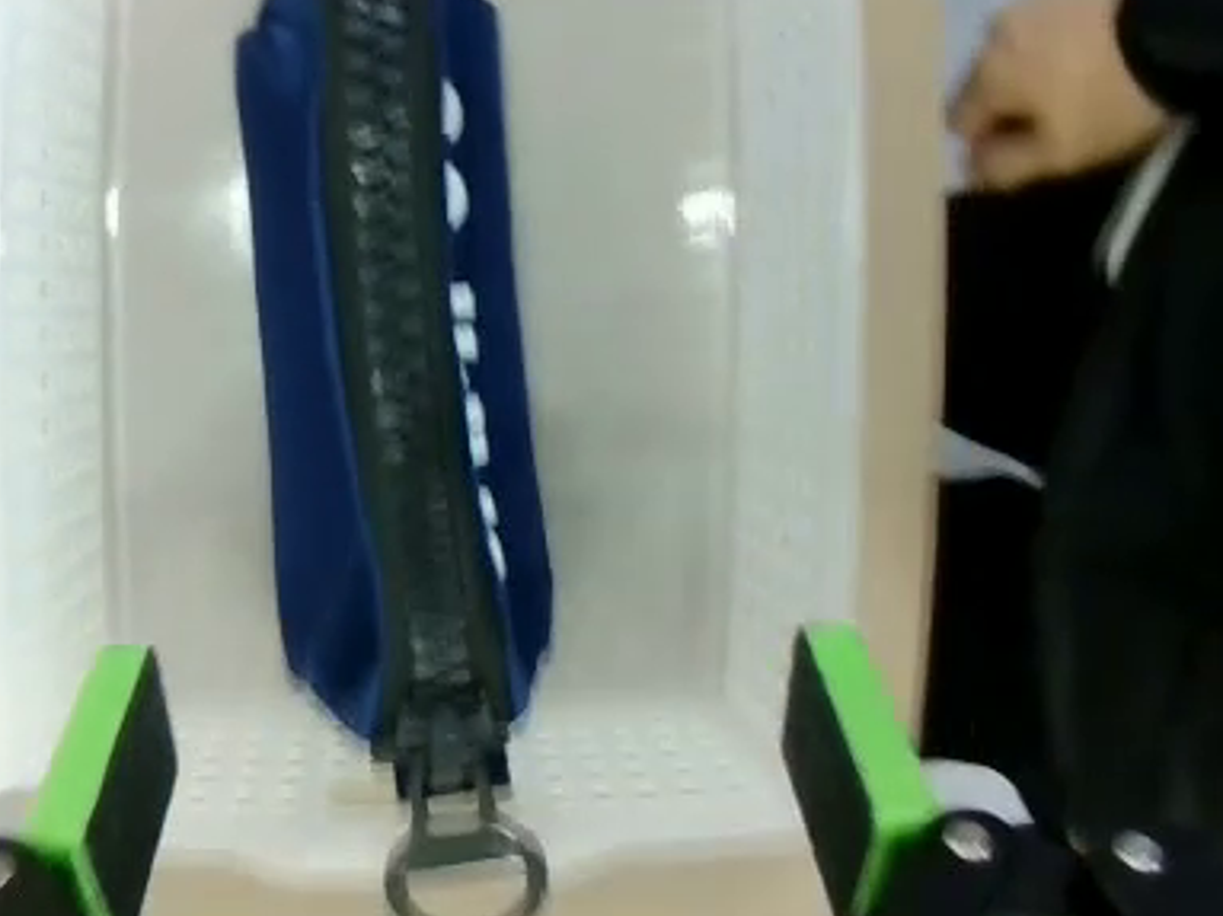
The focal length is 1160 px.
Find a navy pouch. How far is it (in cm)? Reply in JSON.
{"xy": [413, 569], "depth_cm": 24.4}
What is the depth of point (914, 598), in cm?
34.9
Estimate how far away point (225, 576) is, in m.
0.34
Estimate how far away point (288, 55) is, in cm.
29.5
